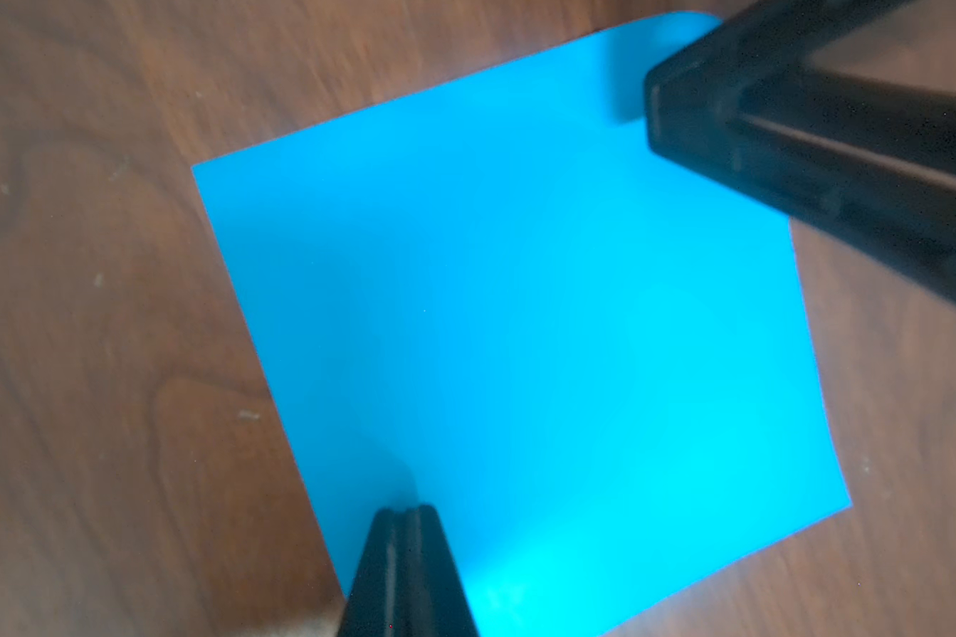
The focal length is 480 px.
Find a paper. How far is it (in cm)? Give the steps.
Pixel: (524, 313)
Edge pixels: (449, 83), (638, 612)
Size in the image = √((638 − 449)² + (612 − 83)²) = 562 px
Actual size ≈ 11.5 cm
Distance = focal length × actual size ÷ size in the image = 480 × 11.5 ÷ 562 = 9.8 cm
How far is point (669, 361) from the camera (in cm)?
10.3
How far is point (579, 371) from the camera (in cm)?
10.0
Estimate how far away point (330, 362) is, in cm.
9.2
